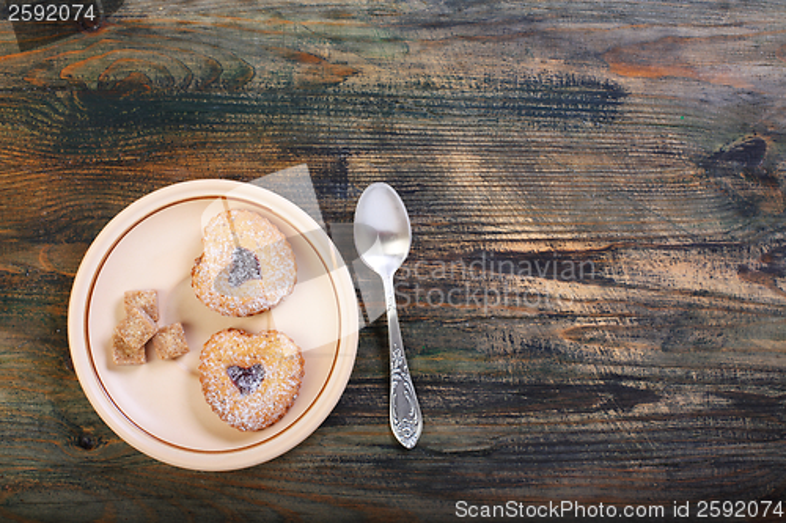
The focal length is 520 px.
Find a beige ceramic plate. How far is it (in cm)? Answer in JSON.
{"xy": [175, 385], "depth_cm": 27.8}
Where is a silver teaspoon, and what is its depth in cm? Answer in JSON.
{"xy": [387, 259], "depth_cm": 28.2}
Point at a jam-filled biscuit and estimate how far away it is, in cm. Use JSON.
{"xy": [242, 264], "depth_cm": 26.6}
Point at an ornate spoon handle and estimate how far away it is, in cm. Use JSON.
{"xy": [401, 382], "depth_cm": 28.0}
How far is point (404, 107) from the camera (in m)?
0.294
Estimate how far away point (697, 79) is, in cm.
30.1
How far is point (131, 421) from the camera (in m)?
0.265
